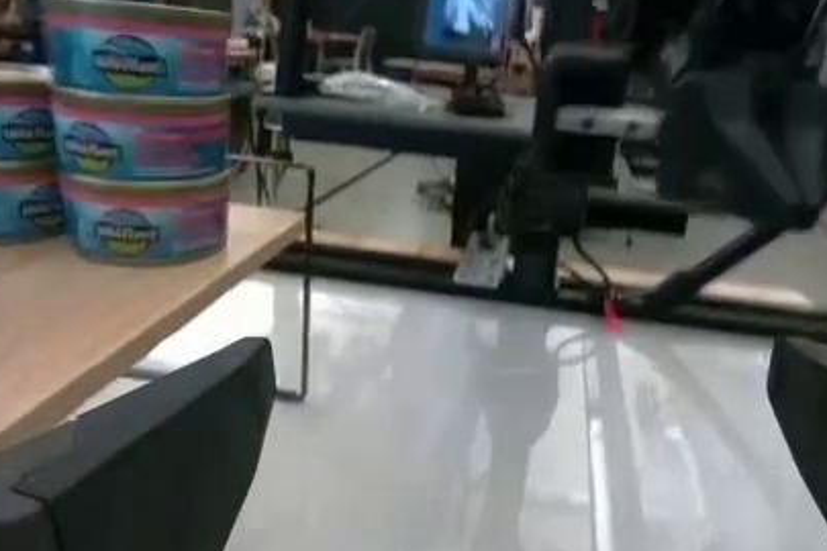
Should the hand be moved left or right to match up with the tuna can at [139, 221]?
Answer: Left
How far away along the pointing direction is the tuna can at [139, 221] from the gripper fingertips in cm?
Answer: 21 centimetres
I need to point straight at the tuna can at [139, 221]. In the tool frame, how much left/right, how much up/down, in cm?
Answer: Left: 17 centimetres, down: 4 centimetres
